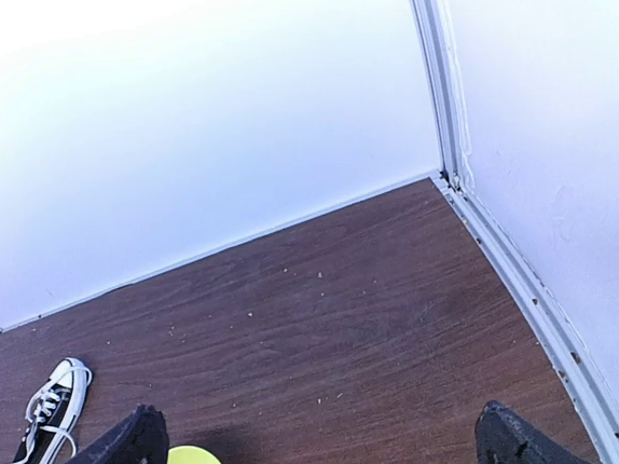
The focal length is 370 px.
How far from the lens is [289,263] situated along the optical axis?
549 millimetres

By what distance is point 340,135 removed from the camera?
54.3 centimetres

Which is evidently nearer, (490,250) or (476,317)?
(476,317)

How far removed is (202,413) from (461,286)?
35.6 centimetres

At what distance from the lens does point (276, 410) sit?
378 millimetres

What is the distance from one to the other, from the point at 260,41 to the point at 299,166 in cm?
20.4

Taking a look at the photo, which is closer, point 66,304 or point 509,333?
point 509,333

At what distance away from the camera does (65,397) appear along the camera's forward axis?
44.6 centimetres

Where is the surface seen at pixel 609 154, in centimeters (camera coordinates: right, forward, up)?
(23.3, 21.3, 6.1)

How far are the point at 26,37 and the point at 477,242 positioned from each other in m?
0.713

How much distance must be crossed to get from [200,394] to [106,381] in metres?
0.193

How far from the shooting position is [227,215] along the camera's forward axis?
23.95 inches

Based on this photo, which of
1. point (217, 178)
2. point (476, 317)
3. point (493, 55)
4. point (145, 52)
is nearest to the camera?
point (493, 55)

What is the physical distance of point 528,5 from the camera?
0.232m

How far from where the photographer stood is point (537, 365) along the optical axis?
1.022ft

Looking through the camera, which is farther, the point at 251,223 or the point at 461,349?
the point at 251,223

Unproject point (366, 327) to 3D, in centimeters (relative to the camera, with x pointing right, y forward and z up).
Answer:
(6.8, 42.5, -11.4)

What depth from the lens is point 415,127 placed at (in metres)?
0.546

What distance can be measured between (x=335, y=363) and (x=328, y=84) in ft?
1.215

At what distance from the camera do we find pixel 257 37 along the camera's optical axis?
0.439 m

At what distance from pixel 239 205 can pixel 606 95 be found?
528mm

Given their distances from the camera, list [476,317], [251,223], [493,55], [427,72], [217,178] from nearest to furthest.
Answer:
[493,55] < [476,317] < [427,72] < [217,178] < [251,223]

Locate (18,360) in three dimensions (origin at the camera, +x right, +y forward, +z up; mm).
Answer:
(-642, 594, -282)
